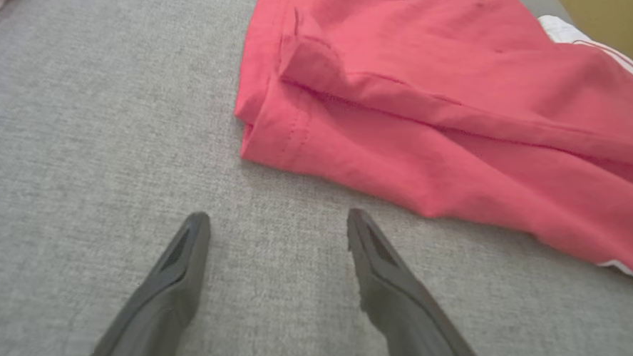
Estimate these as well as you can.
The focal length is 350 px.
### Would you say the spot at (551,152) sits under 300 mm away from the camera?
Yes

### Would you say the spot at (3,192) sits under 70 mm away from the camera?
No

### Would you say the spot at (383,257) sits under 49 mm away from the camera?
No

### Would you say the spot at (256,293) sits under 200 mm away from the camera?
Yes

